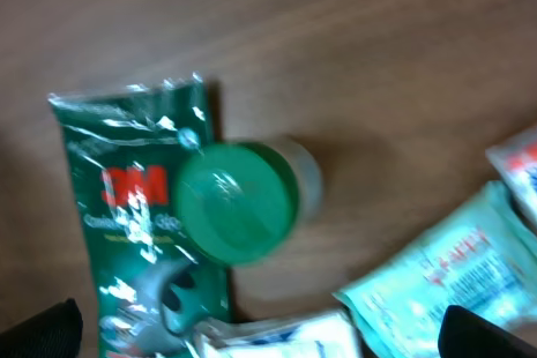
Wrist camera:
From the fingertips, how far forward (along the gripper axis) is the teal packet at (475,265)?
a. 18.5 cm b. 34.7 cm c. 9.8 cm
c.
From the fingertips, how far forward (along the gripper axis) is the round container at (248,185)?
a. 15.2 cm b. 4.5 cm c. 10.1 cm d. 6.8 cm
c.
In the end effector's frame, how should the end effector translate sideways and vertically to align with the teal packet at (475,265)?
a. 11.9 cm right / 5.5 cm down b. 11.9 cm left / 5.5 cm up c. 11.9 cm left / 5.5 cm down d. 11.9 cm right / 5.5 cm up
a.
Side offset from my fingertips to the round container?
0.6 cm left
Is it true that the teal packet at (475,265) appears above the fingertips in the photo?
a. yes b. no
a.
